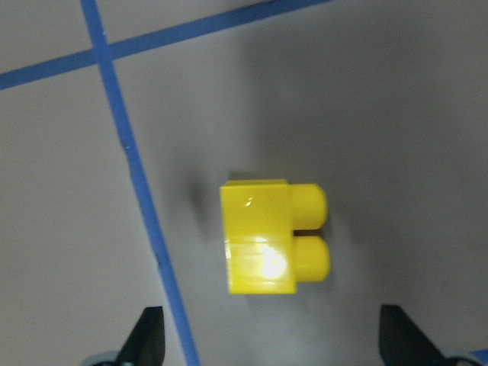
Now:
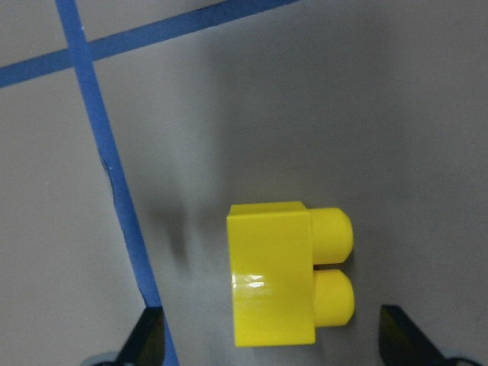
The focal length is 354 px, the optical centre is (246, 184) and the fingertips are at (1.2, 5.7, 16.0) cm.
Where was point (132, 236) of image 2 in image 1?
[146, 204]
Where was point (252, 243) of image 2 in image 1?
[241, 210]
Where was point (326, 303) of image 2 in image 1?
[306, 263]
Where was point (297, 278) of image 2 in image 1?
[279, 240]
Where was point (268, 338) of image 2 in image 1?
[256, 288]
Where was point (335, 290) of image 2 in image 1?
[313, 252]
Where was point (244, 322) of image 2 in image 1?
[236, 275]
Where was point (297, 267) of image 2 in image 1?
[278, 231]
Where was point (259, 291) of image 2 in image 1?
[247, 250]
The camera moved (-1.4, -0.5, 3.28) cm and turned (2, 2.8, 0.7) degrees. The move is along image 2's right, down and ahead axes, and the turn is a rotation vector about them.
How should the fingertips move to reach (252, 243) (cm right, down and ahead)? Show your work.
Same point in image 1: (241, 210)
Lens distortion: small
Without the rotation = (241, 210) rotated by (-2, -2.8, -0.7) degrees = (224, 223)
Parallax in x = 224 − 252 = -28 px
Pixels from centre = 224 − 246 = -22 px
Depth = (focal length × move right − pixels from centre × move ahead) ÷ parallax = (354 × (-1.4) − (-22) × 3.28) ÷ (-28) = (-495.6 − (-72.16)) ÷ (-28) = -423.44 ÷ (-28) = 15.1 cm
Right of the camera = (x − centre x) × depth ÷ focal length = (252 − 246) × 15.1 ÷ 354 = 0.3 cm
Down from the camera = (y − centre y) × depth ÷ focal length = (243 − 184) × 15.1 ÷ 354 = 2.5 cm
From the fingertips = (right, down, depth) − fingertips = (0.3, 2.5, 15.1) − (1.2, 5.7, 16.0) = (-0.9, -3.2, -0.9) cm
If I closed now, would that point be between the fingertips? no
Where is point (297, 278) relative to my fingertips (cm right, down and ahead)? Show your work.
Same point in image 1: (279, 240)
Lens distortion: small
Without the rotation = (279, 240) rotated by (-2, -2.8, -0.7) degrees = (263, 252)
Parallax in x = 263 − 297 = -34 px
Pixels from centre = 263 − 246 = 17 px
Depth = (focal length × move right − pixels from centre × move ahead) ÷ parallax = (354 × (-1.4) − 17 × 3.28) ÷ (-34) = (-495.6 − 55.76) ÷ (-34) = -551.36 ÷ (-34) = 16.2 cm
Right of the camera = (x − centre x) × depth ÷ focal length = (297 − 246) × 16.2 ÷ 354 = 2.3 cm
Down from the camera = (y − centre y) × depth ÷ focal length = (278 − 184) × 16.2 ÷ 354 = 4.3 cm
From the fingertips = (right, down, depth) − fingertips = (2.3, 4.3, 16.2) − (1.2, 5.7, 16.0) = (1.1, -1.4, 0.2) cm
If I closed now, would that point be between the fingertips? maybe
